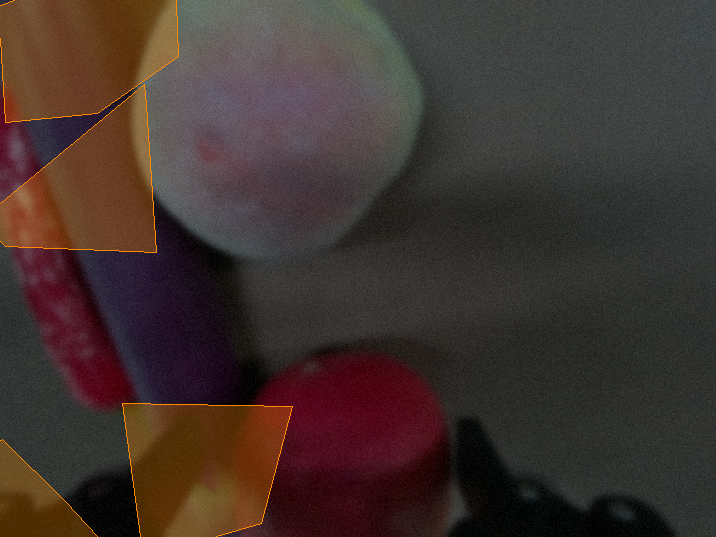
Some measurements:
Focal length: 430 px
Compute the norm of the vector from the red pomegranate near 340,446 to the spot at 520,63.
138 mm

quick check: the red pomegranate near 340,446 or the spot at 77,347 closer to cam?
the red pomegranate near 340,446

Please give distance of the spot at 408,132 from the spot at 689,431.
168 mm

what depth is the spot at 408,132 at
112 mm

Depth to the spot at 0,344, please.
194 mm

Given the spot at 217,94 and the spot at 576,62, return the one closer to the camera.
the spot at 217,94

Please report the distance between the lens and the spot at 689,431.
173 mm

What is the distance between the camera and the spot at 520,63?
147 mm

